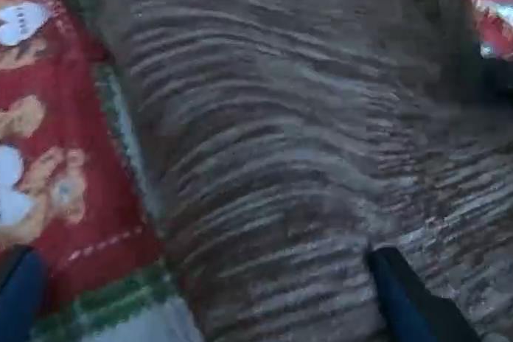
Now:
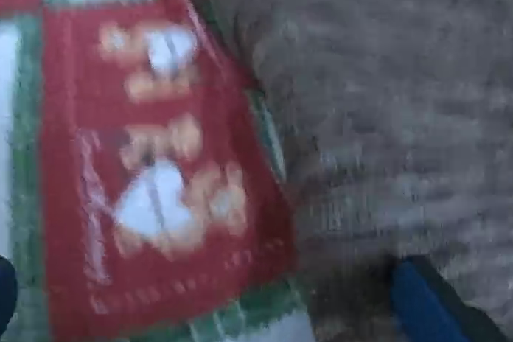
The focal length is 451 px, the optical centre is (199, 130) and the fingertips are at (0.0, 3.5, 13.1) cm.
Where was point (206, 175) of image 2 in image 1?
[47, 159]
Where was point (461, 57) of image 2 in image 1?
[344, 17]
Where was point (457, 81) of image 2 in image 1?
[339, 40]
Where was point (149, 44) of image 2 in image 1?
out of view
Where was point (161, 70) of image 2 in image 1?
[8, 46]
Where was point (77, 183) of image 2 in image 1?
out of view
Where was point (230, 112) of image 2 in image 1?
[77, 89]
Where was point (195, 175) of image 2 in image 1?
[36, 159]
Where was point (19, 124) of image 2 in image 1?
out of view
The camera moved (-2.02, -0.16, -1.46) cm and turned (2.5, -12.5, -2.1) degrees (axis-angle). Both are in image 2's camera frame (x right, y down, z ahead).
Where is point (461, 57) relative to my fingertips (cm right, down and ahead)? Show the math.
In image 1: (344, 17)
Lens distortion: too large to triangulate
Depth by eye ≈ 17.1 cm
Right of the camera ≈ 11.4 cm
Down from the camera ≈ -3.2 cm
From the fingertips = (right, down, depth) − fingertips = (11.4, -3.2, 17.1) − (0.0, 3.5, 13.1) = (11.4, -6.7, 4.0) cm
Between the fingers? no
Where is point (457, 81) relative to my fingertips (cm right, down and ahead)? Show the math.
In image 1: (339, 40)
Lens distortion: too large to triangulate
Depth by eye ≈ 16.1 cm
Right of the camera ≈ 10.5 cm
Down from the camera ≈ -2.0 cm
From the fingertips = (right, down, depth) − fingertips = (10.5, -2.0, 16.1) − (0.0, 3.5, 13.1) = (10.5, -5.5, 3.0) cm
Between the fingers? no
